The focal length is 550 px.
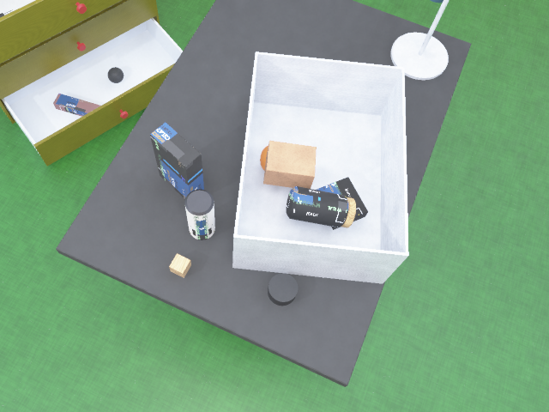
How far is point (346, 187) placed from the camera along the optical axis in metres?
1.151

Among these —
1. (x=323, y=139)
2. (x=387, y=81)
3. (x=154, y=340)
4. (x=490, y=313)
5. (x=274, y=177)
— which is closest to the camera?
(x=274, y=177)

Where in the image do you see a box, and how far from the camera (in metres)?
(177, 160), 1.001 metres

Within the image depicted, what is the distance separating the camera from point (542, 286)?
1.800 metres

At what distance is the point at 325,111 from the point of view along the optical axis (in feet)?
4.132

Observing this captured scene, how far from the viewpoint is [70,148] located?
1832mm

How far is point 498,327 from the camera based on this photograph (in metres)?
1.732

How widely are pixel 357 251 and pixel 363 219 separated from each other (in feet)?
0.709

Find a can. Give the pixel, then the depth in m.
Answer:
(200, 214), 0.991 m

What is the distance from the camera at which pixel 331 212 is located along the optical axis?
1055 millimetres

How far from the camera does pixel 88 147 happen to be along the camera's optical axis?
6.150 feet

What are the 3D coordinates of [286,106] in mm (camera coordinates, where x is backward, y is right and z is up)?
(-1257, 26, 228)

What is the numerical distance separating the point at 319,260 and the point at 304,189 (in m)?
0.143

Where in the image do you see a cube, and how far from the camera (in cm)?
(180, 265), 105.4 cm

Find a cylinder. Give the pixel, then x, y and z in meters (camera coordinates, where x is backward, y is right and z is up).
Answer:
[282,289], at (-1.052, 0.015, -0.159)

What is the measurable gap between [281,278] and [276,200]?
0.589 ft

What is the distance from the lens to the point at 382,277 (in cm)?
106.9

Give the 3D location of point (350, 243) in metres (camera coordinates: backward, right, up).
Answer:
(-1.131, 0.155, -0.076)

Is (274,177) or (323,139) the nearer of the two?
(274,177)

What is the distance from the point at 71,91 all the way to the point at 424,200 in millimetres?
1298
